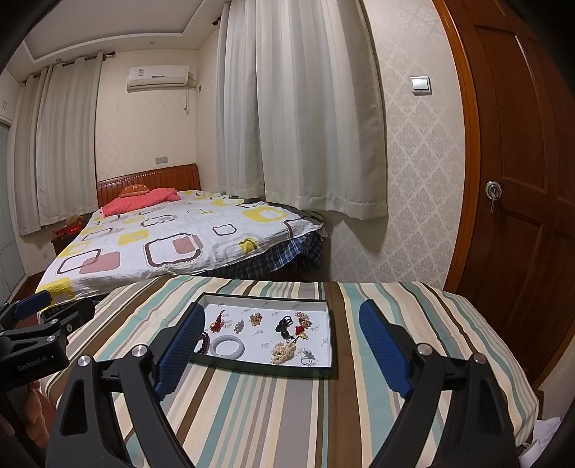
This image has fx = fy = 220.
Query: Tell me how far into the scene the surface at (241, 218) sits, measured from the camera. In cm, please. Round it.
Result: 120 cm
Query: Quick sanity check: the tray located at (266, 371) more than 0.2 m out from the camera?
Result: yep
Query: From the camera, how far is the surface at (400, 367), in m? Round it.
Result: 0.07 m
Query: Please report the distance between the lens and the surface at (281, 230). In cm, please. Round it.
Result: 109 cm
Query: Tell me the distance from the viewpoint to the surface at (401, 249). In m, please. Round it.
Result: 0.89 m
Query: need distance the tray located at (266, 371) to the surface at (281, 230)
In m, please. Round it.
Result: 0.80 m
